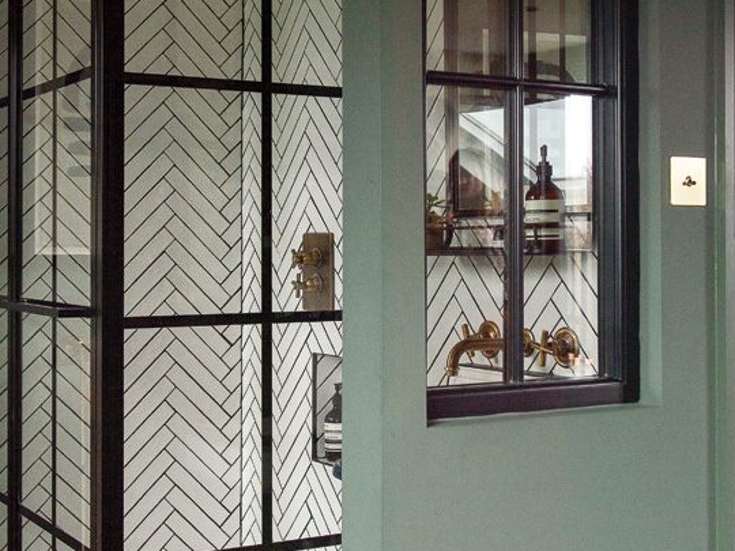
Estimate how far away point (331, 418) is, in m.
3.26
